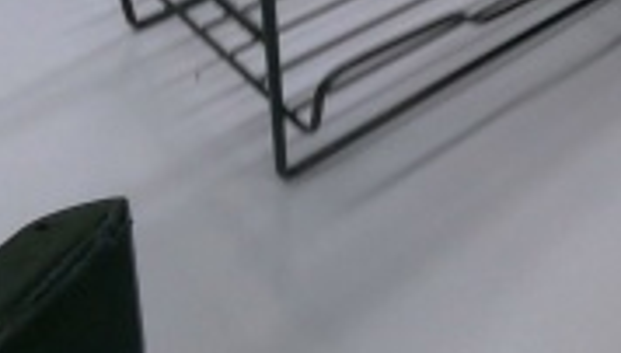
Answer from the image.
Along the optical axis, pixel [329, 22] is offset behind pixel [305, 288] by 9 centimetres.
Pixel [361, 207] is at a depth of 27 centimetres.
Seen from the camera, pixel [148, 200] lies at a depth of 27 centimetres.
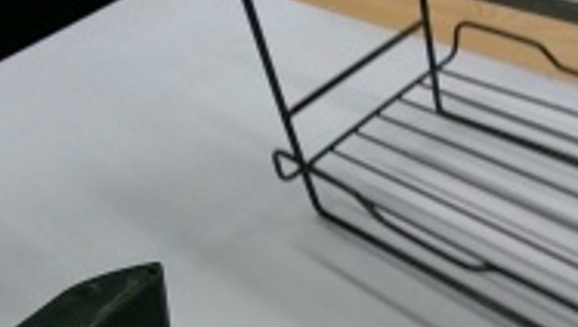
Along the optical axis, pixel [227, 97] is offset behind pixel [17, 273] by 9 centimetres.
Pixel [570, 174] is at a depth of 34 centimetres.
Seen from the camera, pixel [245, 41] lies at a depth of 55 centimetres.
